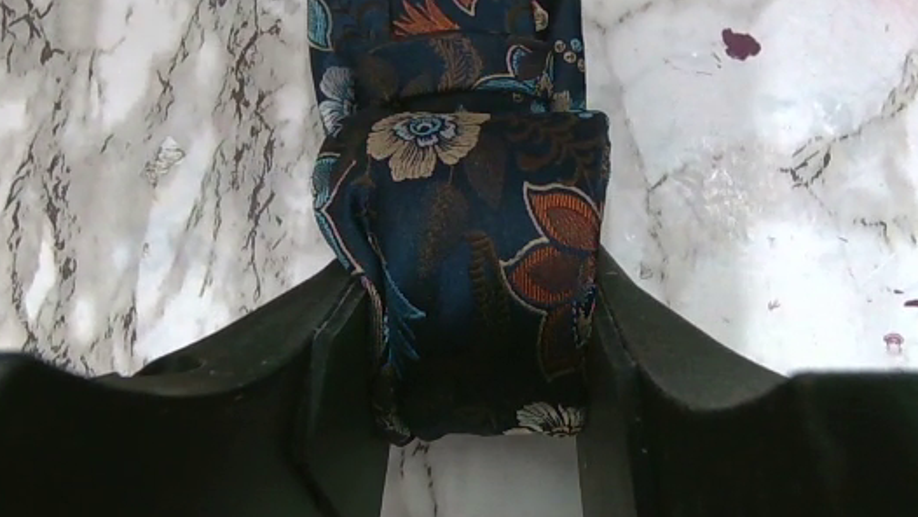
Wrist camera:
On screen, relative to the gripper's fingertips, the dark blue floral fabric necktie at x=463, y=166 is higher.
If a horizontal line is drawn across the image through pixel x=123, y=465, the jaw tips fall above it.
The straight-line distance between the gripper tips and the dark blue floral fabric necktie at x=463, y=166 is 47 millimeters.
